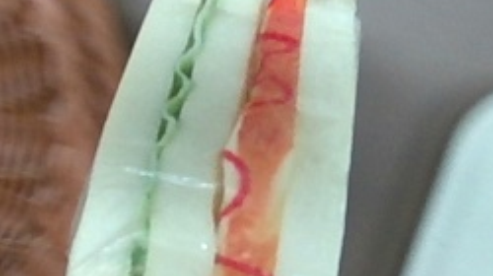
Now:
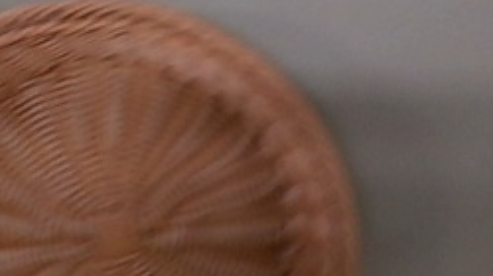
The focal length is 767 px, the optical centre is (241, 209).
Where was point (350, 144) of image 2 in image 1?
hidden
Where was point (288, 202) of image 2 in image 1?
[58, 119]
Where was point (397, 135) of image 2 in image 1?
hidden
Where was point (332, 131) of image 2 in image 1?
hidden
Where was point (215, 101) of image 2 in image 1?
out of view
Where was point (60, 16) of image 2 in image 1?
out of view
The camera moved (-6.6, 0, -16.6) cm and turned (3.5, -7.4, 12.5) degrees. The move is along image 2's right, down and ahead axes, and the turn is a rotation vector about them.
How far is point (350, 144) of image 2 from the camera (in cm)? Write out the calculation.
Match in image 1: hidden, so can't triangulate
Estimated depth ≈ 47.4 cm
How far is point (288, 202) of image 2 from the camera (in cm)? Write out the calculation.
Match in image 1: (58, 119)
Lens distortion: small
Corrected for the turn = (58, 119) rotated by (-3.5, 7.4, -12.5) degrees = (150, 197)
Parallax in x = 150 − 288 = -138 px
Pixels from centre = 150 − 241 = -91 px
Depth = (focal length × move right − pixels from centre × move ahead) / parallax = (767 × (-6.6) − (-91) × (-16.6)) / (-138) = (-5062.2 − 1510.6) / (-138) = -6572.8 / (-138) = 47.6 cm
